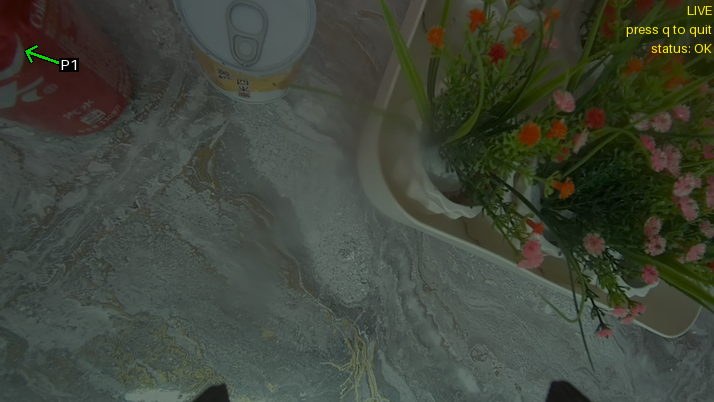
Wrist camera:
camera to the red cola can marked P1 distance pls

12.2 cm

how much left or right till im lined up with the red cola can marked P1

Left by 13.6 cm

